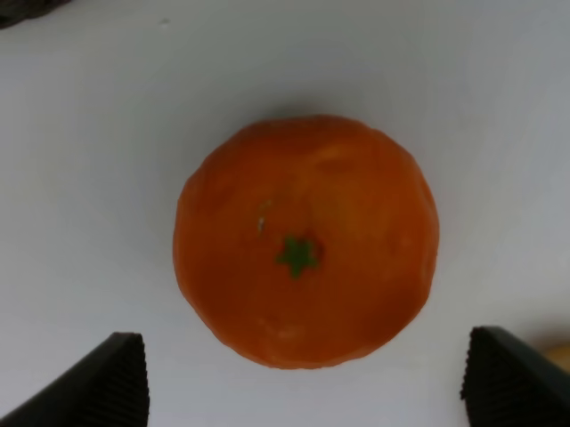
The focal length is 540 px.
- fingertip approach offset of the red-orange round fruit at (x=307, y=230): 2.7 cm
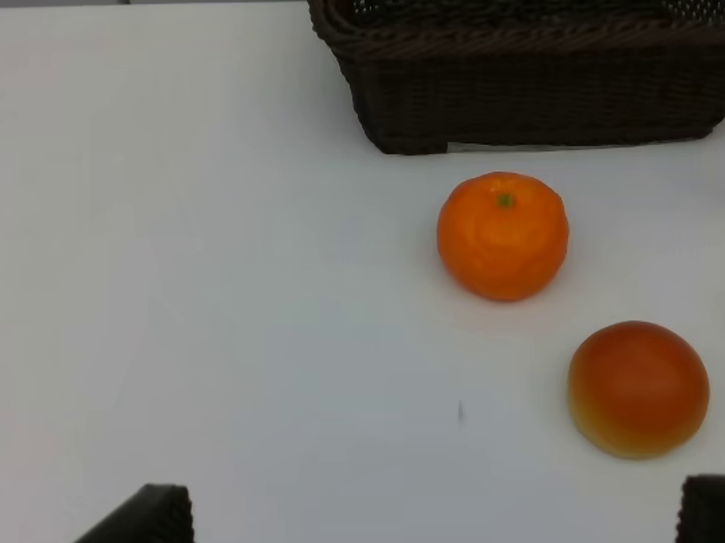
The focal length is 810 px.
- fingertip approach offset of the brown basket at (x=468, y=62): 35.5 cm
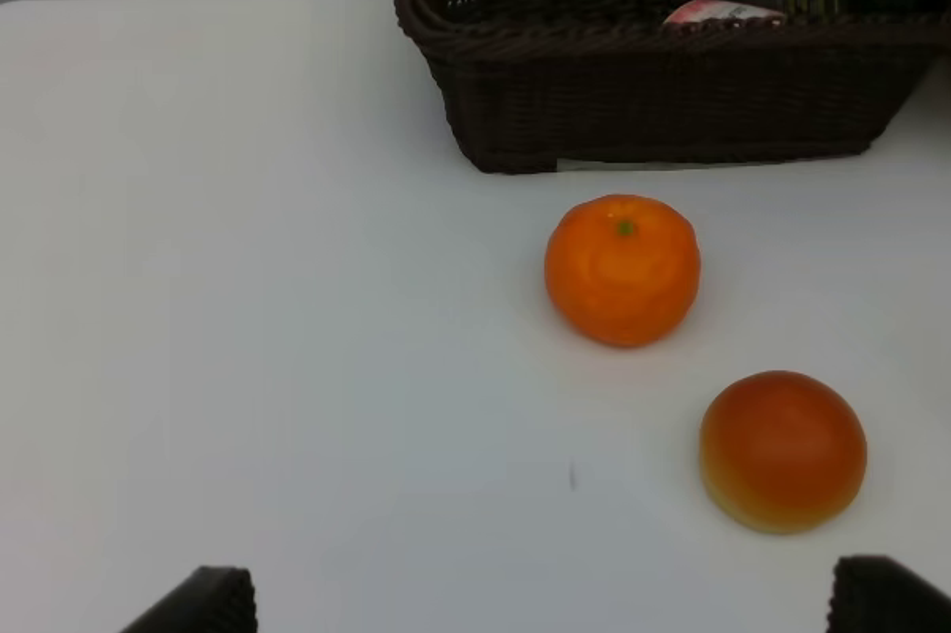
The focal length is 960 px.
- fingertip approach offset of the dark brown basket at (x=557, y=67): 35.5 cm
